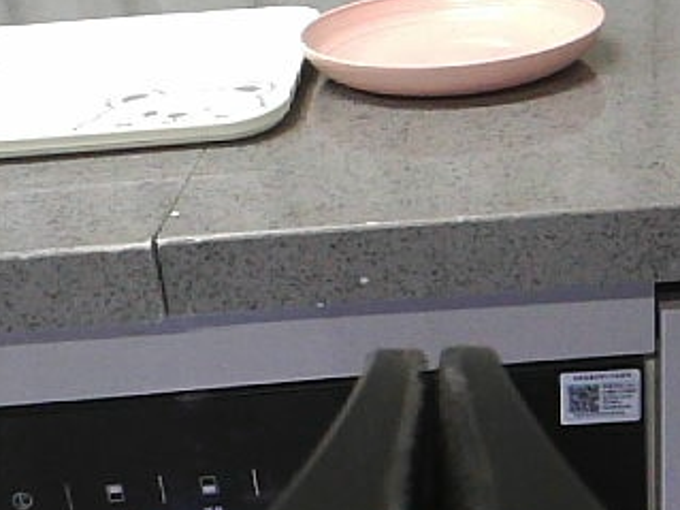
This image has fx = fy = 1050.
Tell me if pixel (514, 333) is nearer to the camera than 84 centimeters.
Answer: Yes.
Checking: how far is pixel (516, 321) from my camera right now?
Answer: The depth is 50.5 centimeters.
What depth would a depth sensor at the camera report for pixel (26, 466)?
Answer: 57.6 centimeters or so.
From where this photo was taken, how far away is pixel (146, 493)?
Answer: Pixel (146, 493) sits about 57.8 centimeters away.
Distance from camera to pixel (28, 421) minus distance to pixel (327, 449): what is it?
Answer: The gap is 46.6 centimeters.
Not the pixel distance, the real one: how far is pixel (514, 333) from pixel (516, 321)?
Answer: Around 0.8 centimeters, point to point.
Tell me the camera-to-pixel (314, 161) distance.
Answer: The camera is 55.1 centimeters from pixel (314, 161).
